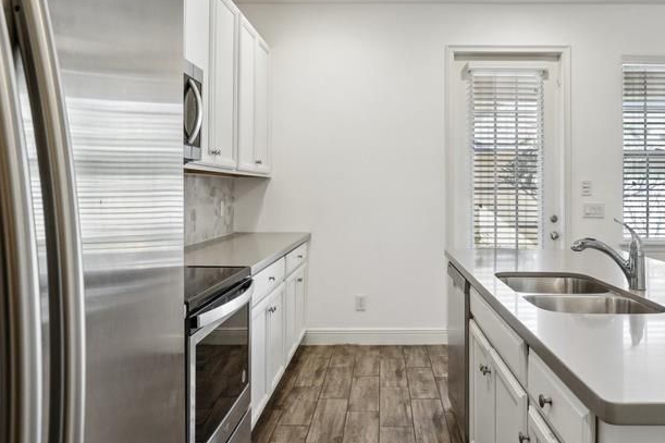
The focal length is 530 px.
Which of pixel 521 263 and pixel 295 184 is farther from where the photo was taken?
pixel 295 184

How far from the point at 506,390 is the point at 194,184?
244cm

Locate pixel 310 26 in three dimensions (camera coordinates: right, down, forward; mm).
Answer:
(-161, -1544, 4152)

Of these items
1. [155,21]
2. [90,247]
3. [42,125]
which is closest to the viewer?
[42,125]

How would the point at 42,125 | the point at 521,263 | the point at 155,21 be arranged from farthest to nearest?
the point at 521,263 → the point at 155,21 → the point at 42,125

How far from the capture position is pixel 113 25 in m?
0.73

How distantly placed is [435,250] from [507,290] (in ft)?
8.11

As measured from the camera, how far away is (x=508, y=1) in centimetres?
398

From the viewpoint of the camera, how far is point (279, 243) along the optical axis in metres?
3.33

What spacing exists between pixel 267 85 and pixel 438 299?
6.97 ft

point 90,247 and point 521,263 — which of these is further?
point 521,263

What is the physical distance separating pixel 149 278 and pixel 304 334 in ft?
11.2

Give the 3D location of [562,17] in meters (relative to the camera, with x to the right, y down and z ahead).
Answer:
(1.83, -1.62, 3.99)

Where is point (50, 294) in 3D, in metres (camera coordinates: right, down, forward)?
(-0.28, 0.07, 0.55)

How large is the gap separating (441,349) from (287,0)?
2.96m

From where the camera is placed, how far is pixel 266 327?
2629 mm

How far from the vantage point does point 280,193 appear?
4232 mm

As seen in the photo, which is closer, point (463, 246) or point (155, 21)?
point (155, 21)

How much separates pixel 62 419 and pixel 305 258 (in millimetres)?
3506

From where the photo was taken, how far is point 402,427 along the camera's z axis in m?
2.64

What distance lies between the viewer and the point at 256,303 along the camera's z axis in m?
2.38

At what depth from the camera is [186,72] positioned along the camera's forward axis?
2.28 metres

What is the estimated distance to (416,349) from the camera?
404 centimetres
